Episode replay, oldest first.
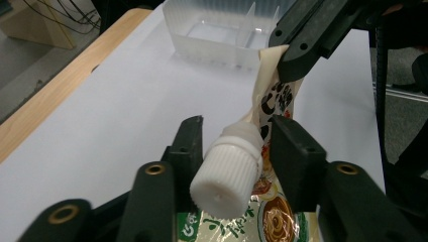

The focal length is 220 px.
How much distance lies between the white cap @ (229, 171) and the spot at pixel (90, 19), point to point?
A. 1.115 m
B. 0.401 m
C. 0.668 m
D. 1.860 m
D
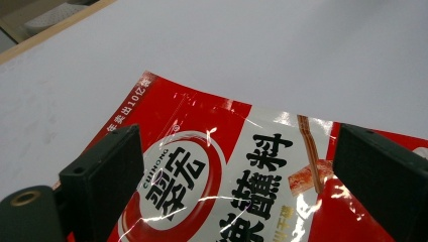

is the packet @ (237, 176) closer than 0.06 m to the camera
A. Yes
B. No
B
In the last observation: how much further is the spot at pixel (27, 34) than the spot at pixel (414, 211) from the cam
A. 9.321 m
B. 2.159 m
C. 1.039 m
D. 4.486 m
C
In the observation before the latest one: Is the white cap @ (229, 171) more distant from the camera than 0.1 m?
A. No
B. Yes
A
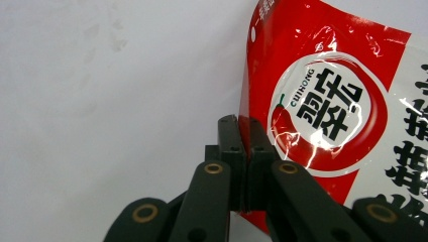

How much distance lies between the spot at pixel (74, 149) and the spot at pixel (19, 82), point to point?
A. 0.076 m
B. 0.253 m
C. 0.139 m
A
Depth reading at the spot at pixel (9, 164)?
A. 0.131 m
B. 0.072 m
A
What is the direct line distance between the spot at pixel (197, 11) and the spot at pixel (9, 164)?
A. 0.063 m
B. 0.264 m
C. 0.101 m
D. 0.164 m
D
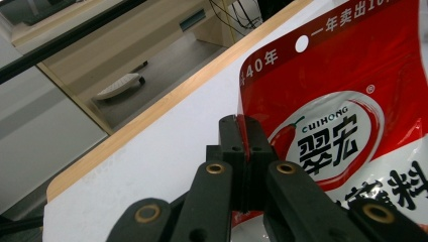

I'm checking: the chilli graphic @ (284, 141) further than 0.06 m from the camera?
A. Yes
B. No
A
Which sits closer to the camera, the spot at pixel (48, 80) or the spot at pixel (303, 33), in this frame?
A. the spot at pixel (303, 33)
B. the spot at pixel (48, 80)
A
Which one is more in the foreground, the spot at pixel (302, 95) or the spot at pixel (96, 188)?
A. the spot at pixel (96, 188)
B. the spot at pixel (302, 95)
B
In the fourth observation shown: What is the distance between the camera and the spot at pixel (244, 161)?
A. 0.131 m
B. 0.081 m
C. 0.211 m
B
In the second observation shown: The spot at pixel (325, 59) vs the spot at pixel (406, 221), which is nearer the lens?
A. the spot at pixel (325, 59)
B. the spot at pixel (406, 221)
B
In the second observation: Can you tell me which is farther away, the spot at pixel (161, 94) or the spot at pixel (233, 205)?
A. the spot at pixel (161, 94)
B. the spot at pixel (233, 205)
A
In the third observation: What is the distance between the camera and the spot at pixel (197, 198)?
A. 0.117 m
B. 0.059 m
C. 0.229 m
B
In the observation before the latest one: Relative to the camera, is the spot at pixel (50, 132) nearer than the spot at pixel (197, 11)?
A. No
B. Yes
B
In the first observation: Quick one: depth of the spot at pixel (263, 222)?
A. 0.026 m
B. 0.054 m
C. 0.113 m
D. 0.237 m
D
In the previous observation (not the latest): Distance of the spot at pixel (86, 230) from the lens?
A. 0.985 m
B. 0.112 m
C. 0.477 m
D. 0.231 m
B
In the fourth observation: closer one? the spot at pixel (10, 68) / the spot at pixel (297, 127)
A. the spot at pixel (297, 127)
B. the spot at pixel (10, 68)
A
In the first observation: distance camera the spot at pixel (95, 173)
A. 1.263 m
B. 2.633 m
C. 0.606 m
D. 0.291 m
D
